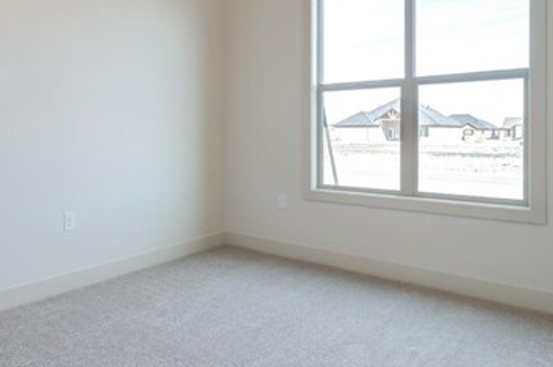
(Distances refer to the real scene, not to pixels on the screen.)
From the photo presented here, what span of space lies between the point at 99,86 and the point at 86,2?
1.98ft

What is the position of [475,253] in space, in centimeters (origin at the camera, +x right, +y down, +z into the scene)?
(128, 44, 332)

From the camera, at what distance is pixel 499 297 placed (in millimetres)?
3253

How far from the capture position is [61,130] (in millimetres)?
3016

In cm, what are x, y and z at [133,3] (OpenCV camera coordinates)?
(-112, -140, 342)

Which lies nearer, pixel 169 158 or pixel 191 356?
pixel 191 356

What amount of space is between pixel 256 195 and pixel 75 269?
5.67ft

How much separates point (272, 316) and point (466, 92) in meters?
1.97

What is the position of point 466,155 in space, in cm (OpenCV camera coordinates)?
(127, -21, 335)

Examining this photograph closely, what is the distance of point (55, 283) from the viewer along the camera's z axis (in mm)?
3060

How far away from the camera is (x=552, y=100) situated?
299 centimetres

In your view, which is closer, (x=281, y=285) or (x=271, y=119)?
(x=281, y=285)

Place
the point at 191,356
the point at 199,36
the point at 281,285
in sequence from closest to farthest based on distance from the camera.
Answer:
1. the point at 191,356
2. the point at 281,285
3. the point at 199,36

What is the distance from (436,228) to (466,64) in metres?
1.14

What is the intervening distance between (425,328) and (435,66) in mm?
1768

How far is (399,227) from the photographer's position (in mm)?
3594

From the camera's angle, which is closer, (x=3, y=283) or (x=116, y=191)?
(x=3, y=283)

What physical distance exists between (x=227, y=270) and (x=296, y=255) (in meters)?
0.68

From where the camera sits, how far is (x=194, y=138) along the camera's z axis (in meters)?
4.11

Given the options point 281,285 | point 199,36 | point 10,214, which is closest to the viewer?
point 10,214

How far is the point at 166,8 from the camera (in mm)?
3712

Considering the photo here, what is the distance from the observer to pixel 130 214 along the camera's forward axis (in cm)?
357

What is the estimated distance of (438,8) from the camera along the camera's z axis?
336 centimetres
